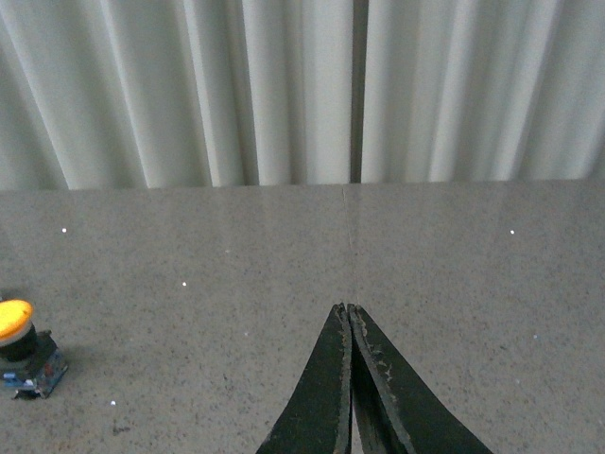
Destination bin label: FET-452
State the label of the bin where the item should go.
The item should go in the bin labelled FET-452.
please estimate depth for the surface at [267, 88]
Use a full sentence.
From where the picture was taken, the surface at [267, 88] is about 591 mm away.
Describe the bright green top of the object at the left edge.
The top of that object is yellow-orange, not green.
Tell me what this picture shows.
A dark, pointed gripper reaches over a speckled grey surface, with a pale, vertically ridged backdrop behind it and a small dark object with a rounded, brightly coloured top at the left edge.
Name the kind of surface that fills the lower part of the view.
A speckled grey-brown flat surface
camera to the surface at [460, 414] longer than camera to the surface at [140, 112]?
No
What distance separates the yellow button at [13, 318] from the camera? Use a full sentence.
The camera is separated from the yellow button at [13, 318] by 274 mm.
